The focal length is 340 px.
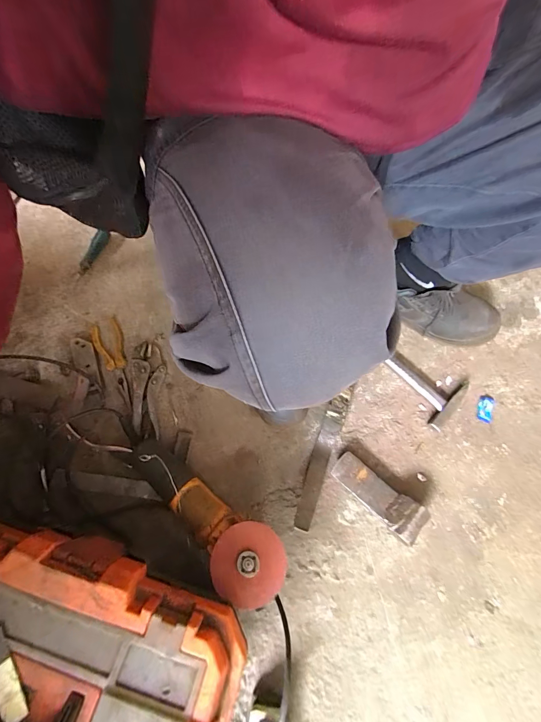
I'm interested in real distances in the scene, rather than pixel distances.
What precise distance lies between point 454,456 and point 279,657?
42.0 cm

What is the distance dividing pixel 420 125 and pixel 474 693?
69.8cm

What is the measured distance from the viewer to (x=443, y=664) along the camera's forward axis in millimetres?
476

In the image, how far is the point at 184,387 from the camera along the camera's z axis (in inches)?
24.81

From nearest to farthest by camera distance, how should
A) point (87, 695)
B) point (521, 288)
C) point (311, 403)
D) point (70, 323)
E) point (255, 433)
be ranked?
point (311, 403) < point (87, 695) < point (255, 433) < point (70, 323) < point (521, 288)

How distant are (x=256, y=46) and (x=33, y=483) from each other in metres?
0.649

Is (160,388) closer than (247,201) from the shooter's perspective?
No

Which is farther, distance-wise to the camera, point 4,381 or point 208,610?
point 4,381

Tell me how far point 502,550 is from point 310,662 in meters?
0.341

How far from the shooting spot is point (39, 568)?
0.342 m

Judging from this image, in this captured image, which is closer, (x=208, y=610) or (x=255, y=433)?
(x=208, y=610)

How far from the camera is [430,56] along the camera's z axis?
0.248m

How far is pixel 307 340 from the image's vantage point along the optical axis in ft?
0.541

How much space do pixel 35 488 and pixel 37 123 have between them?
1.730 feet

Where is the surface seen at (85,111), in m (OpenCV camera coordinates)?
(-0.124, -0.167, 0.224)

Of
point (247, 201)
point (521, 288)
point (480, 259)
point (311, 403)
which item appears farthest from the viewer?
point (521, 288)

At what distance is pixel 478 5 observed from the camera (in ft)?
0.800

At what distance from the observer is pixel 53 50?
18.2 cm

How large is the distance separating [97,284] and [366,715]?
2.822ft

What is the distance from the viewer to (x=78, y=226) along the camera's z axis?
2.599 ft

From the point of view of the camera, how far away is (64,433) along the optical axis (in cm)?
57.4

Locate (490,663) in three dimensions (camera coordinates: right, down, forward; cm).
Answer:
(31.3, 43.0, 47.8)

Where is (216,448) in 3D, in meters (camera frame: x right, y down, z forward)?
(-0.095, 0.154, 0.593)
